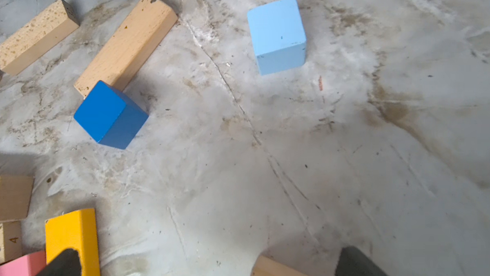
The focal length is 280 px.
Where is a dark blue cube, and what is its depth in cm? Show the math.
Location: (108, 115)
Endpoints: (85, 98), (134, 136)
Size in pixels = √((134 - 85)² + (136 - 98)²) = 62 px
True size ≈ 4.0 cm
Distance from the camera = focal length × true size / size in pixels = 280 × 4.0 / 62 = 18.1 cm
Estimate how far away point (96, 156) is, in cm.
20.3
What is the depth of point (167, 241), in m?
0.174
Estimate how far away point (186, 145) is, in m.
0.186
